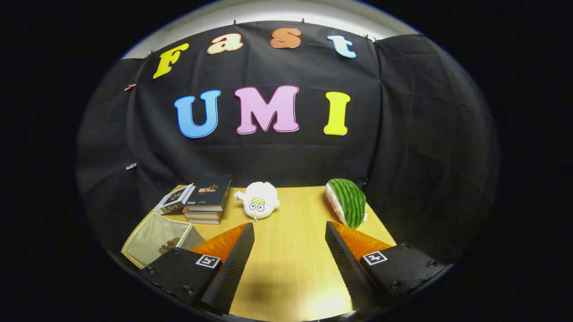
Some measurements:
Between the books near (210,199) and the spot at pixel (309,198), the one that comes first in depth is the books near (210,199).
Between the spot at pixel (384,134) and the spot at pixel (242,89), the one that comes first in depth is the spot at pixel (242,89).
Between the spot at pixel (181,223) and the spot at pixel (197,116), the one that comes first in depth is the spot at pixel (181,223).
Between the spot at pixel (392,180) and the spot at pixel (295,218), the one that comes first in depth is the spot at pixel (295,218).
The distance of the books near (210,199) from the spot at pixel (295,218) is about 37 centimeters.
